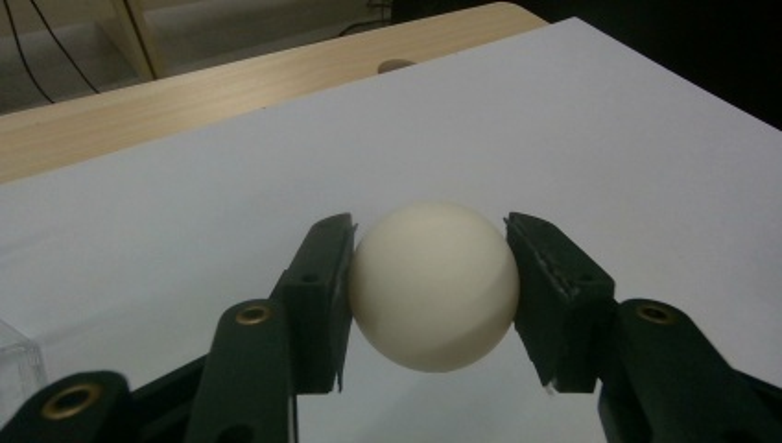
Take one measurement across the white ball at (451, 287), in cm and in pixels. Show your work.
True span ~ 3.6 cm
Edges: (349, 287), (517, 287)
Apparent span = 517 - 349 = 168 px
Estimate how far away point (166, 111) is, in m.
0.317
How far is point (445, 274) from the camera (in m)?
0.078
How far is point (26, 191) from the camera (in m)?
0.231
